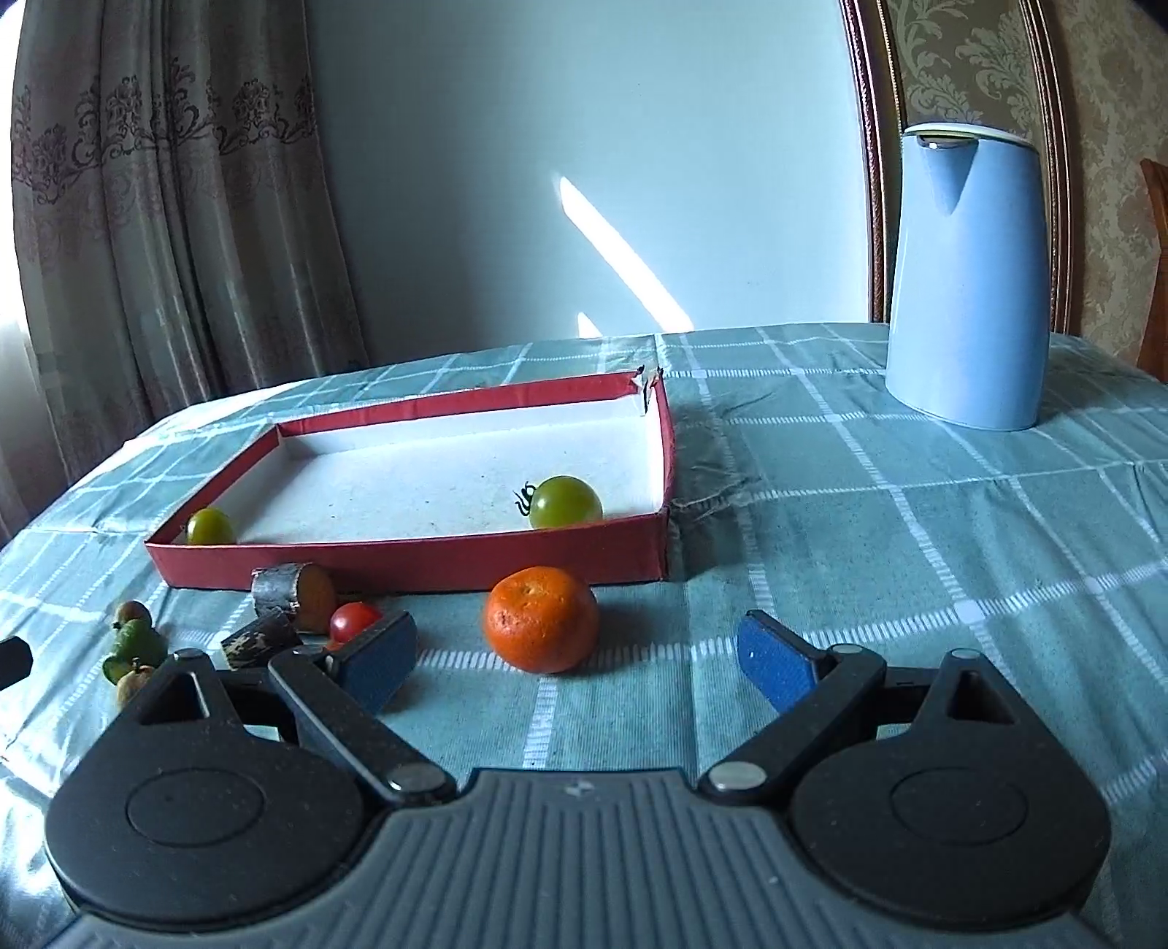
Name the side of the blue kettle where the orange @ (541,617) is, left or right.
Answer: left
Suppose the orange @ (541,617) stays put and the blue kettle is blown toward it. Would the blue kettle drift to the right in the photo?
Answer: no
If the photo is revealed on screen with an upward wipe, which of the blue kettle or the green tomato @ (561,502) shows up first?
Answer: the green tomato
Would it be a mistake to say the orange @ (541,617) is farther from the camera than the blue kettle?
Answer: yes
